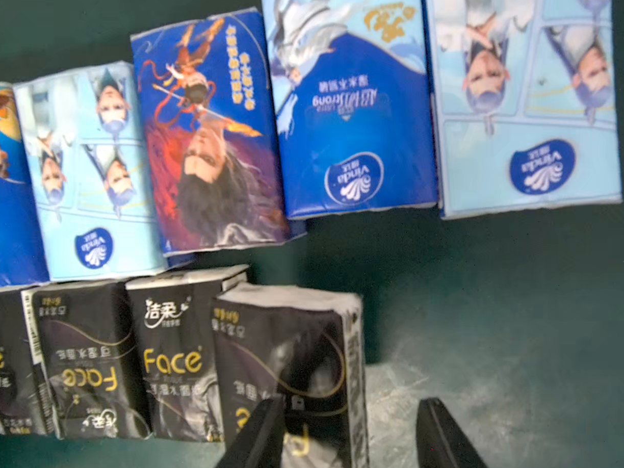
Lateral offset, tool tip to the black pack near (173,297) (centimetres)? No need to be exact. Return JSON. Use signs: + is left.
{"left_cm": 7}
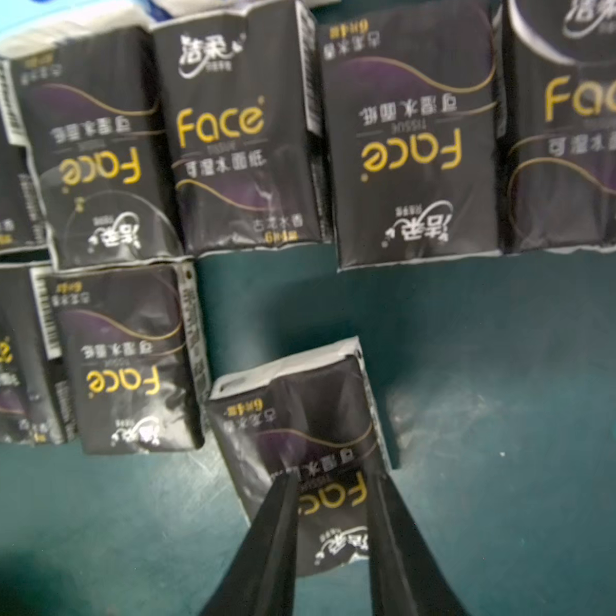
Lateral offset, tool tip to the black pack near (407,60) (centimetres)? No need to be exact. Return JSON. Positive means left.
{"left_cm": -2}
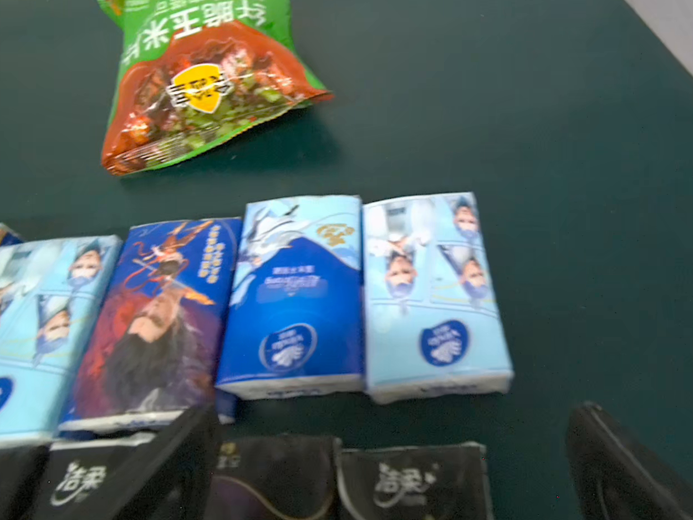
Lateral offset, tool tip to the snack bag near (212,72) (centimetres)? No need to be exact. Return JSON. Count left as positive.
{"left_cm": 9}
